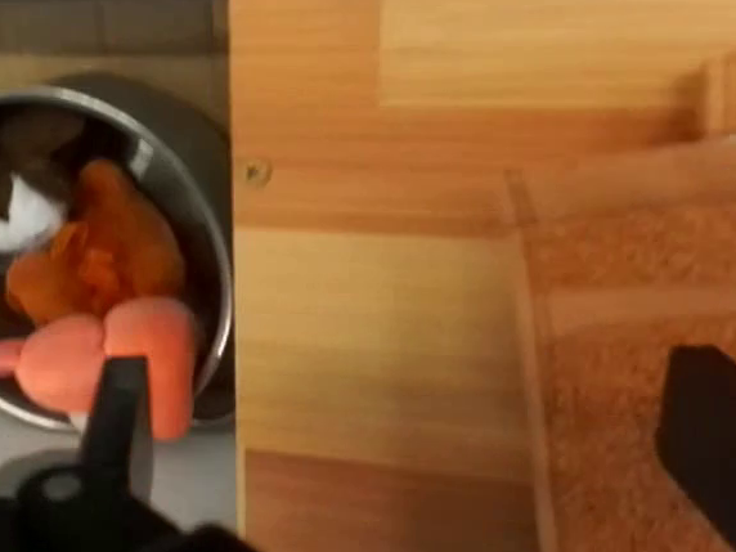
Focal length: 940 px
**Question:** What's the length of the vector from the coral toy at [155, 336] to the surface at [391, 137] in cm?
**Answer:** 11.1 centimeters

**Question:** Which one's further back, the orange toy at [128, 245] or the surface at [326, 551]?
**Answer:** The orange toy at [128, 245]

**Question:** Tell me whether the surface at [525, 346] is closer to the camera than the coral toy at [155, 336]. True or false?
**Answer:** True

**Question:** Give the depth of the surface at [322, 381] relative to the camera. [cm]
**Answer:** 24.0 centimeters

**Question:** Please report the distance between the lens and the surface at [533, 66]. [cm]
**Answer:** 21.5 centimeters

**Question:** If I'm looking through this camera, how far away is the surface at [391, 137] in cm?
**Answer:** 22.4 centimeters

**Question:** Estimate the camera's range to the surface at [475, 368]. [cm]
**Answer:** 23.2 centimeters

